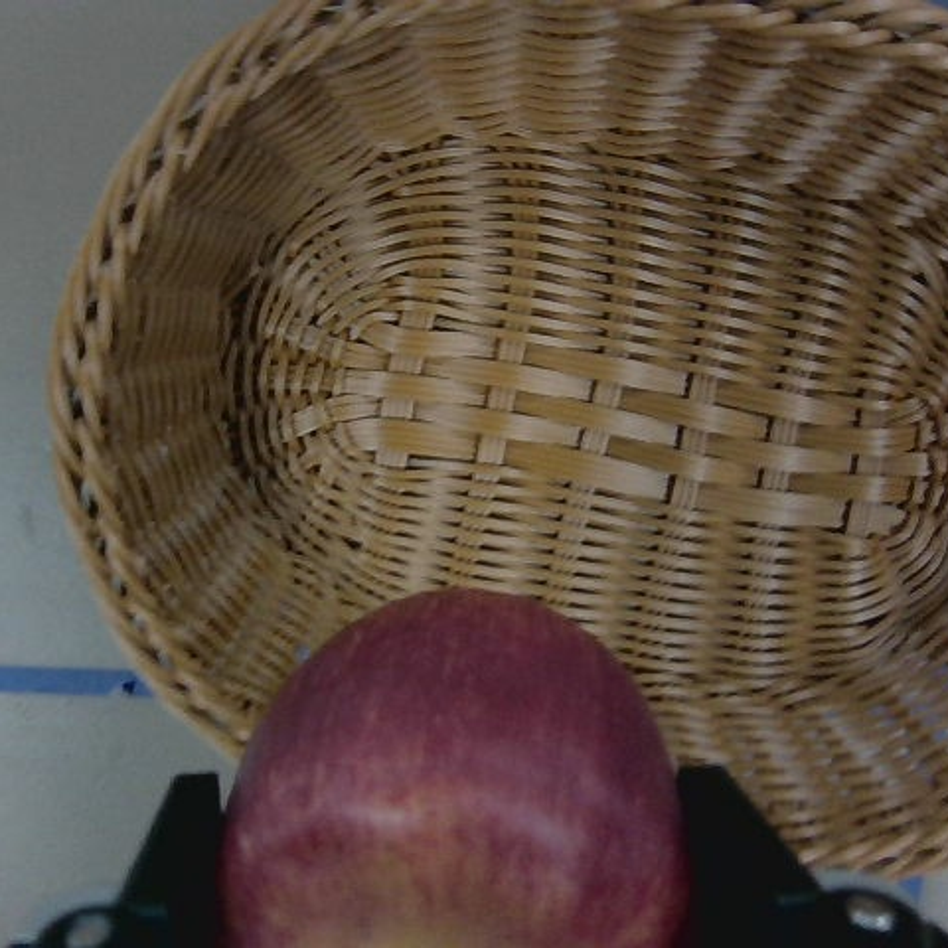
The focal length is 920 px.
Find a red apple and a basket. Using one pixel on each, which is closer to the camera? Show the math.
Red apple: pixel (459, 781), depth ≈ 11.8 cm
Basket: pixel (585, 307), depth ≈ 29.6 cm
Depths: 11.8 < 29.6
Answer: red apple
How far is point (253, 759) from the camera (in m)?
0.135
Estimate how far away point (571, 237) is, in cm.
29.2
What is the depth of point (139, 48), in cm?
29.4
